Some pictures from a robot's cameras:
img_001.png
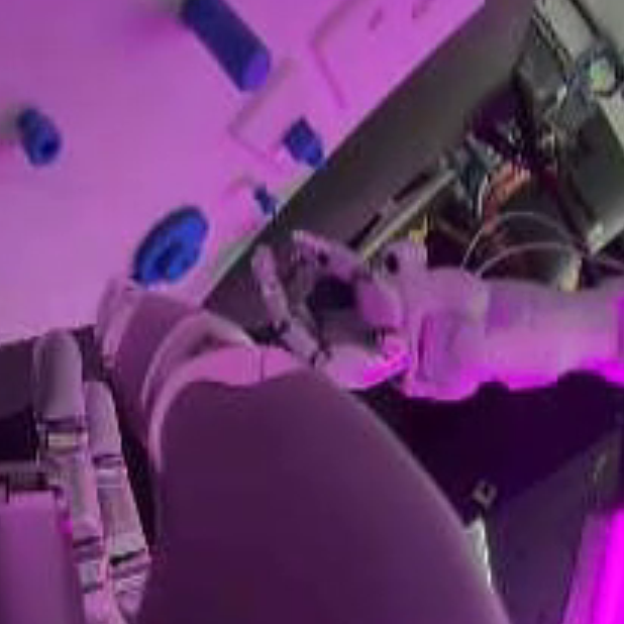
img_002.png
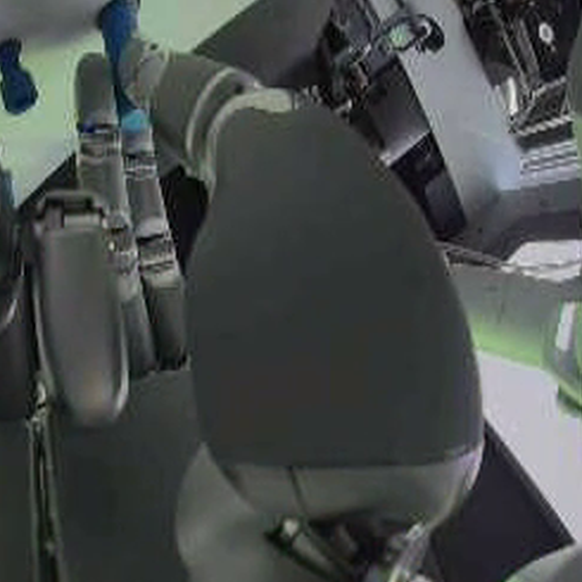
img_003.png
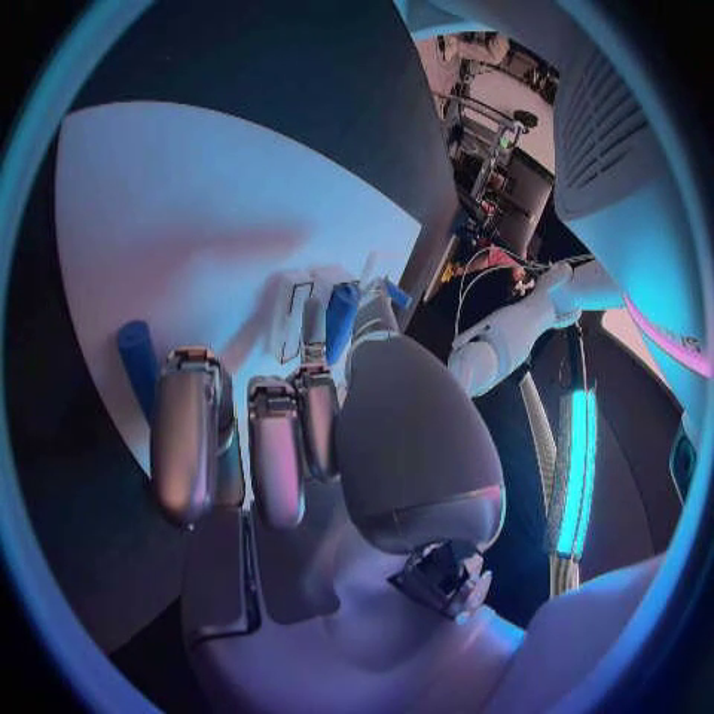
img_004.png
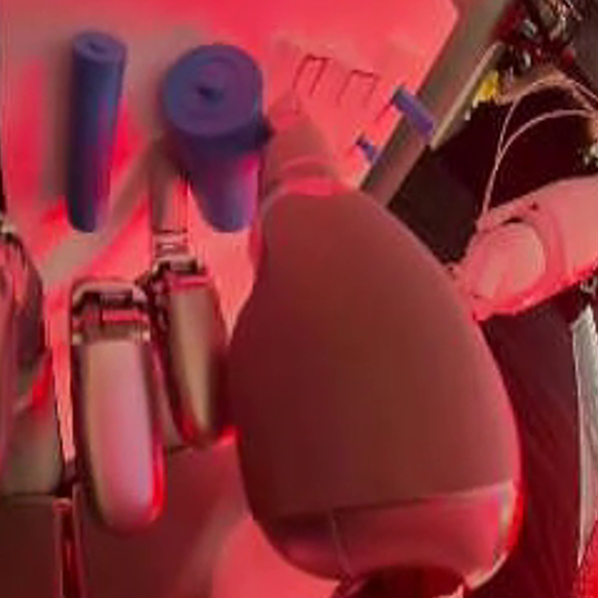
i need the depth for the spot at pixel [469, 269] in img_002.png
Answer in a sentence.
It's about 44.8 cm away.
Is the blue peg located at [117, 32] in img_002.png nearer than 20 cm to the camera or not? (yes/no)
yes
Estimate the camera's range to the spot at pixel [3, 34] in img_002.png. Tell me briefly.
Around 6.1 cm.
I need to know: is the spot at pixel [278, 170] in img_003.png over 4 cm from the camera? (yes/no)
yes
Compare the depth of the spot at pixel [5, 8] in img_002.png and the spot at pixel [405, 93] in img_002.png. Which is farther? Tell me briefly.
The spot at pixel [405, 93] in img_002.png, I'd say.
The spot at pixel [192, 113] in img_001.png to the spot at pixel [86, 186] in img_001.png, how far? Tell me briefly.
Just about 6.5 cm.
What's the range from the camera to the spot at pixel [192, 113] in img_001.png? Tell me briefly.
Roughly 21.6 cm from the viewpoint.
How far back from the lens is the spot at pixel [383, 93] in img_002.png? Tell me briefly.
123.5 cm.
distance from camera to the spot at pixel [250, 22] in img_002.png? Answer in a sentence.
The depth is 22.1 cm.
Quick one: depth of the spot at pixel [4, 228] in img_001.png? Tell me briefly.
About 15.9 cm.
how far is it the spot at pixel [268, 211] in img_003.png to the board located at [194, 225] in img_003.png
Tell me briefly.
Estimated: 4.1 cm.
